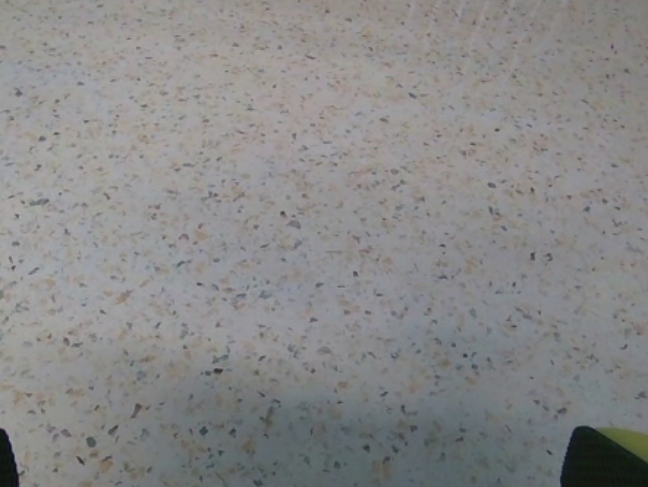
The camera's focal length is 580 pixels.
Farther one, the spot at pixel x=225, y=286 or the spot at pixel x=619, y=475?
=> Looks like the spot at pixel x=225, y=286.
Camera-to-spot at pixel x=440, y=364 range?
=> Maybe 19.8 cm.
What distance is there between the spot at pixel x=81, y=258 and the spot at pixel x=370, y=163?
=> It's about 12.7 cm.
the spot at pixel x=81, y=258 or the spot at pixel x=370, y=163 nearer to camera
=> It's the spot at pixel x=81, y=258.
